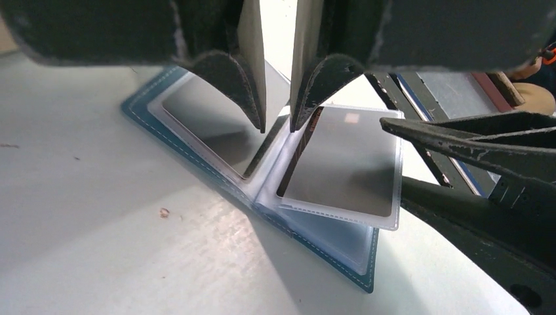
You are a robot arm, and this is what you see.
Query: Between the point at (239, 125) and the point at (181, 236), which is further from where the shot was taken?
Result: The point at (239, 125)
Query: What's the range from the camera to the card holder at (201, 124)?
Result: About 0.138 m
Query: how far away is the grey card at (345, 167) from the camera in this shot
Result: About 0.147 m
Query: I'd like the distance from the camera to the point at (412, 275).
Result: About 0.189 m
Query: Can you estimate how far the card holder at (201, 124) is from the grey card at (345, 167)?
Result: About 0.076 m
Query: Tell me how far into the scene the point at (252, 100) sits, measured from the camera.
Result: About 0.102 m
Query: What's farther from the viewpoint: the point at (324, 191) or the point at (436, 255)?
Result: The point at (436, 255)
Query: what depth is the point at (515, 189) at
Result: About 0.147 m
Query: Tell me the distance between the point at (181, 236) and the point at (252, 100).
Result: About 0.062 m
